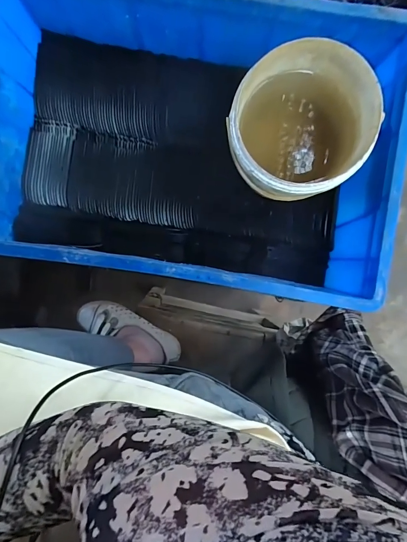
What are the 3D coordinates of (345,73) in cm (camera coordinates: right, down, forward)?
(16.1, -22.5, 36.8)

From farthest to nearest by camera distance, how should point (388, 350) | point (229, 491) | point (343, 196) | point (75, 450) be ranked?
point (388, 350), point (343, 196), point (75, 450), point (229, 491)

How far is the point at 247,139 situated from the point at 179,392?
34.8 cm

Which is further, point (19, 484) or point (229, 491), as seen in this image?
point (19, 484)

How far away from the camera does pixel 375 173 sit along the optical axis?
0.409m

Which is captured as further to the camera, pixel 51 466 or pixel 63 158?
pixel 63 158

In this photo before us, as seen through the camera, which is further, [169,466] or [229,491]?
[169,466]

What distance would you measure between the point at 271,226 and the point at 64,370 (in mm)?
344

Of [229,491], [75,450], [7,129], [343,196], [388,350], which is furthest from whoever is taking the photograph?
[388,350]

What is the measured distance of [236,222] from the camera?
503 mm

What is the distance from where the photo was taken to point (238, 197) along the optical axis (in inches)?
19.55

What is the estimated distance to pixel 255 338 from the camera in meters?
0.712

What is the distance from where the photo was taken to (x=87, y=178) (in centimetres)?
49.8

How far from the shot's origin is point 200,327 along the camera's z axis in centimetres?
69.2

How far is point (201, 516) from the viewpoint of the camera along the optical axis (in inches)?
5.25

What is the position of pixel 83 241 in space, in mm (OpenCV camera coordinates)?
(-184, -45, 499)

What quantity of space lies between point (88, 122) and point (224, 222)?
25.9cm

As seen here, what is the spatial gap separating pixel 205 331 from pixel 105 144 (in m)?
0.403

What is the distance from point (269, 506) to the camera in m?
0.130

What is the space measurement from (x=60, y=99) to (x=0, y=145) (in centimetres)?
12.8

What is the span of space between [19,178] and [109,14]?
0.830 ft

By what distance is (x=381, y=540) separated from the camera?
10.9 cm

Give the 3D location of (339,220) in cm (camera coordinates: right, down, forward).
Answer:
(20.6, -7.8, 49.3)
